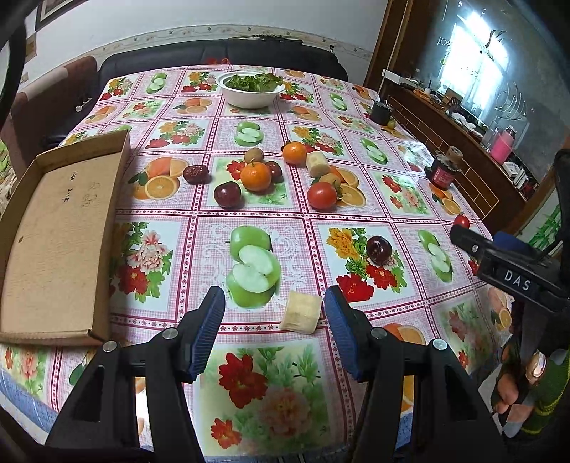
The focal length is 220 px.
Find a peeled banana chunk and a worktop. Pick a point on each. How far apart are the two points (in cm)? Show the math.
Peeled banana chunk: pixel (301, 312), depth ≈ 14.9 cm
Worktop: pixel (398, 213), depth ≈ 28.0 cm
Gap across the image ≈ 18.2 cm
Depth gap = 28.0 − 14.9 = 13.1 cm
Total distance = √(gap across the image² + depth gap²) = √(18.2² + 13.1²) = 22.4 cm
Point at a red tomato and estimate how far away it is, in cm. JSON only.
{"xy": [321, 196], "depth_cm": 23.9}
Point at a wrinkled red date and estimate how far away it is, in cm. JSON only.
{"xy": [195, 173], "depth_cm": 24.2}
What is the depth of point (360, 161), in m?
0.35
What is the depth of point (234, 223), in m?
0.23
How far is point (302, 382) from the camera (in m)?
0.14
